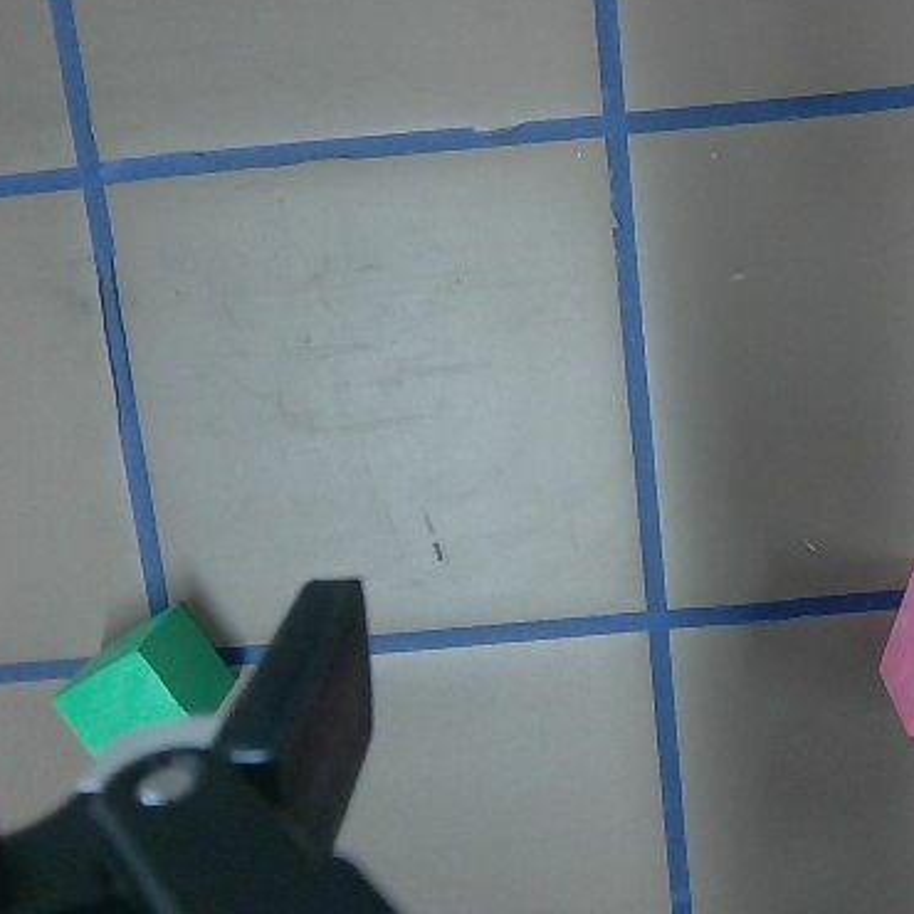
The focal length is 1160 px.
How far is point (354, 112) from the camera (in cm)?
51.5
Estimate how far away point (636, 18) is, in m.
0.51
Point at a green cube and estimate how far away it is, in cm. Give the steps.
Location: (161, 673)
Endpoints: (114, 639), (163, 720)
Span in the image = sqrt((163 - 114)^2 + (720 - 639)^2) = 95 px
Physical span: about 4.4 cm
Distance = focal length * physical span / span in the image = 1160 * 4.4 / 95 = 53.7 cm
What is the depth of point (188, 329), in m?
0.53
